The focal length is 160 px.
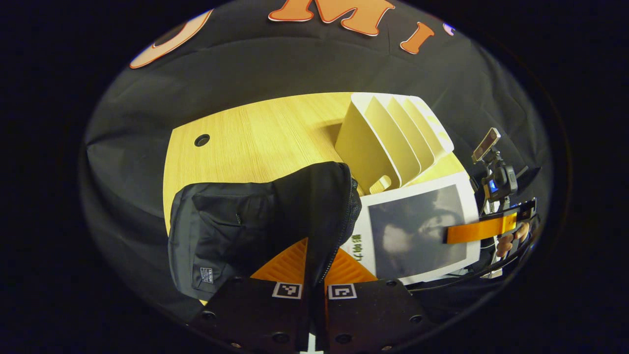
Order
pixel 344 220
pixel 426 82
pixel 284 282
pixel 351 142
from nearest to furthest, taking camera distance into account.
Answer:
pixel 284 282 → pixel 344 220 → pixel 351 142 → pixel 426 82

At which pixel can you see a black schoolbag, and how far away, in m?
(231,221), 0.270 m

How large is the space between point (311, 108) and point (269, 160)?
0.304m

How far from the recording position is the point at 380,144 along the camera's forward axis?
0.287 metres

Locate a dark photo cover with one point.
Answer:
[417, 231]

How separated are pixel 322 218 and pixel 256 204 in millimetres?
205

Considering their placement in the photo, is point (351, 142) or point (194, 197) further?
point (351, 142)

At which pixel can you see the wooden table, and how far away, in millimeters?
(255,137), 449 millimeters

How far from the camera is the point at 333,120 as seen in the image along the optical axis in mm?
534

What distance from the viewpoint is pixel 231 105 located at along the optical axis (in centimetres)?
48.9

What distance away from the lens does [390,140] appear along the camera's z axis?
0.349 m

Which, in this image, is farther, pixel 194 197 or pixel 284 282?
pixel 194 197

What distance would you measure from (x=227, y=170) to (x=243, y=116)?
0.256 metres

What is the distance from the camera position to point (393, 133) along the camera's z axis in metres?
0.332

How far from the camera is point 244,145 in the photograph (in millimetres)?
430

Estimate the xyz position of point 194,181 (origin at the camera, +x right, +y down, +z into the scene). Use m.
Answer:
(-0.336, 0.005, 0.355)

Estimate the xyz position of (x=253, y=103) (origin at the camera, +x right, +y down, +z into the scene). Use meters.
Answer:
(-0.236, -0.348, 0.530)

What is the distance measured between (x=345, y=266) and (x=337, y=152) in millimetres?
411

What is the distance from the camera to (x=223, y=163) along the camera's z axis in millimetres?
393

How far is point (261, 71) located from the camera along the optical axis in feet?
1.252

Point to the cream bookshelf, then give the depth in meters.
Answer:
(388,137), 0.353 meters
